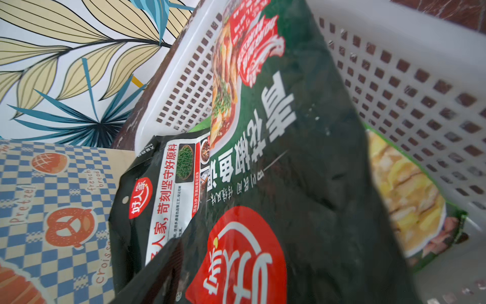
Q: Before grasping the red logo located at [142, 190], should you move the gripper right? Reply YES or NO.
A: NO
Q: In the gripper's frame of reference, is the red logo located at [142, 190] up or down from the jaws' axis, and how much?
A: down by 4.9 cm
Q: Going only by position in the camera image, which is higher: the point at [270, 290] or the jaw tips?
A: the jaw tips
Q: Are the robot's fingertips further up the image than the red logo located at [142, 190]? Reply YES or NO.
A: NO
